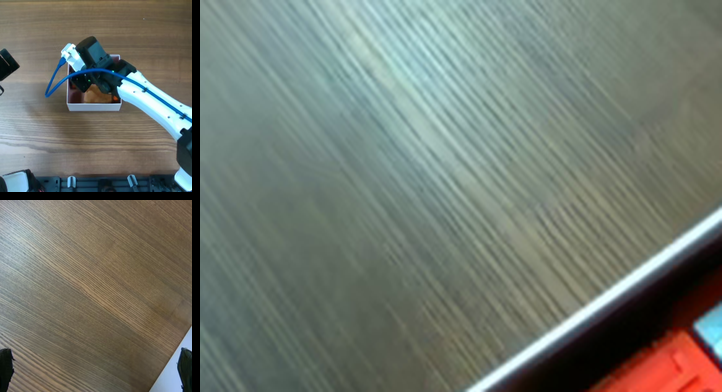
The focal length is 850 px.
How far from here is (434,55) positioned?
0.279 meters

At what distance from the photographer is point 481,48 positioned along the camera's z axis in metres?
0.278

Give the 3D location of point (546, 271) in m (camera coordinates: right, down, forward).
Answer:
(0.026, 0.023, 0.255)

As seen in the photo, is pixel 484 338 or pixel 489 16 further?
pixel 489 16

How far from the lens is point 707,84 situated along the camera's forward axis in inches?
10.47

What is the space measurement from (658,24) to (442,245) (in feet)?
0.331

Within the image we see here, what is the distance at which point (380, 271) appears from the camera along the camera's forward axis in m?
0.260

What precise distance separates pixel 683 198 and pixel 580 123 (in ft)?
0.132

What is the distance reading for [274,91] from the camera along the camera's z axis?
0.924 ft

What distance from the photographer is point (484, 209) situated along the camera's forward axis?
26.2 centimetres

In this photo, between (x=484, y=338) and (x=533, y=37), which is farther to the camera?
(x=533, y=37)

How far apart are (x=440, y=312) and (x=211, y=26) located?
127 millimetres

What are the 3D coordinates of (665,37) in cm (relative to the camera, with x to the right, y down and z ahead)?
(6.7, -5.2, 27.2)

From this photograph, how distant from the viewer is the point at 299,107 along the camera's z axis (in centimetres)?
27.9

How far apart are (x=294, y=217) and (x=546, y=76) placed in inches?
3.62

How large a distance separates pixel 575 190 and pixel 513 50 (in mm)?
52

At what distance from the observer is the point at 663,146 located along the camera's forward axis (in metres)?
0.262

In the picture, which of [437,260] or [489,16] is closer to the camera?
[437,260]

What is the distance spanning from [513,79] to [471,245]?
5.7 centimetres

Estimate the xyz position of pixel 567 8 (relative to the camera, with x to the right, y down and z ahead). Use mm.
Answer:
(36, -62, 279)

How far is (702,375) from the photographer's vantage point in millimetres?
172
